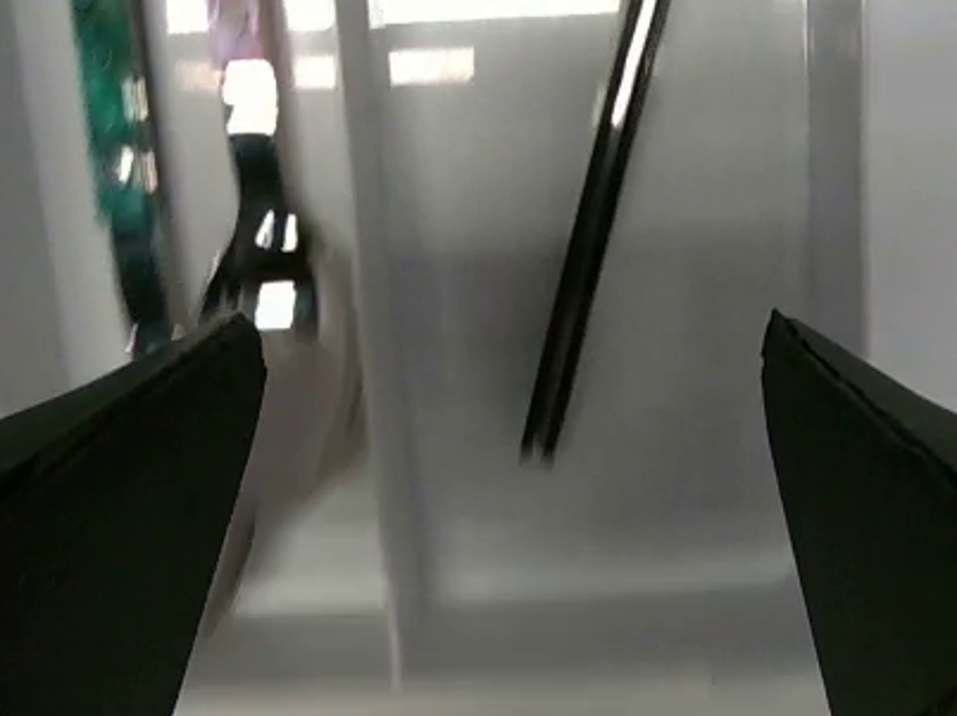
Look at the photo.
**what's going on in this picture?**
a gripper with two dark fingers is over a pale divided tray, with a pair of thin dark sticks on one side and some blurry utensils, one with a green handle, on the other.

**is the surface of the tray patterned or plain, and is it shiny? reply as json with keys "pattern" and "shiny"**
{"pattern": "plain", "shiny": true}

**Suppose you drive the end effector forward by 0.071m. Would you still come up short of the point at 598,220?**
No

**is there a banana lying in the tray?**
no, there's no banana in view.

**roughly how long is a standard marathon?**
a marathon is about 42 kilometres, or a little over 26 miles.

